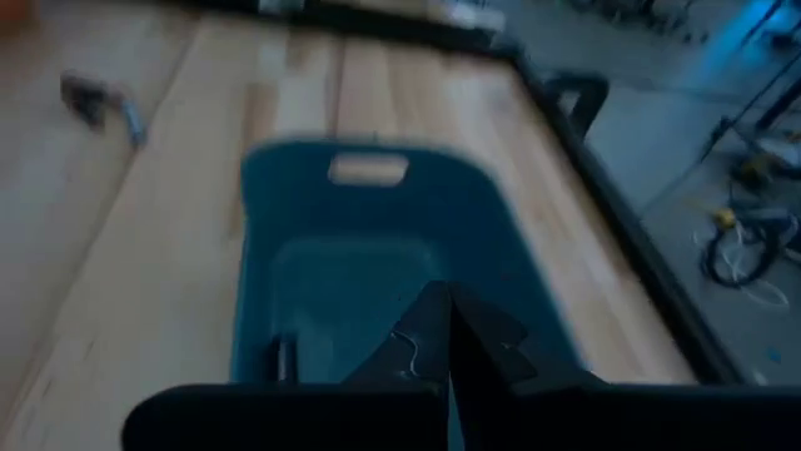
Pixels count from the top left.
Input: How much reach is still needed along the approach axis to get level with the teal bin located at (364, 252)? Reply in plain English.
Output: The approach-axis offset between the TCP and the teal bin located at (364, 252) is 159 mm.
Input: Horizontal and vertical move so the jaws point at the battery located at (282, 357)? Reply in plain English.
Output: Pointing the fingers straight at the battery located at (282, 357) calls for a shift of 75 mm left and 84 mm down.
Input: The teal bin located at (364, 252), left of the hand or right of it? Reply in plain English.
Output: With respect to the fingers, the teal bin located at (364, 252) is located on the left.
Input: The battery located at (282, 357): how far in front of the fingers, along the direction the hand points? Reply in plain English.
Output: Moving straight along its axis, the tool tip reaches the level of the battery located at (282, 357) after 80 mm.
